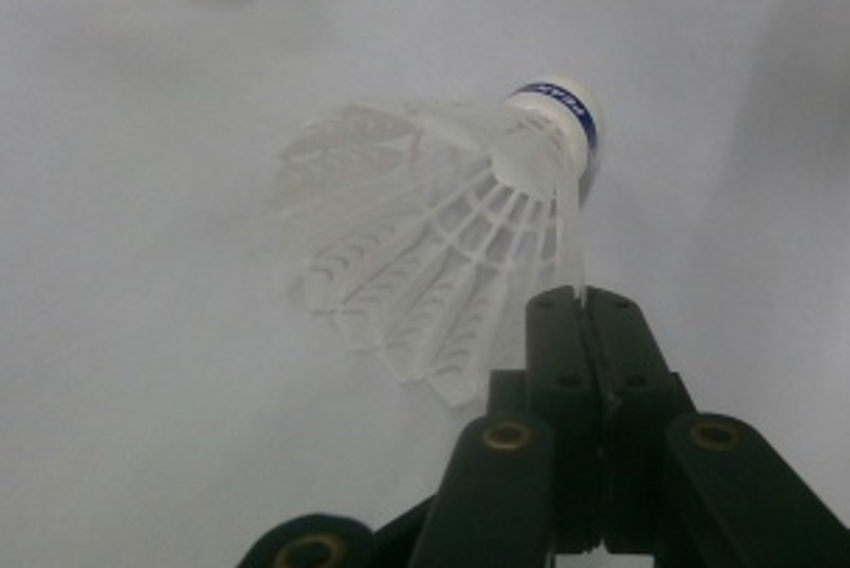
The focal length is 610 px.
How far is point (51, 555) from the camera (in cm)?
10.1
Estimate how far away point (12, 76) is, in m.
0.133
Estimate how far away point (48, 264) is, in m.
0.119
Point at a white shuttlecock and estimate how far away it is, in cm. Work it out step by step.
Location: (423, 200)
Endpoints: (305, 267), (577, 233)
Size in the image = sqrt((577 - 305)^2 + (267 - 233)^2) = 274 px
True size ≈ 6.0 cm
Depth = focal length * true size / size in the image = 610 * 6.0 / 274 = 13.4 cm
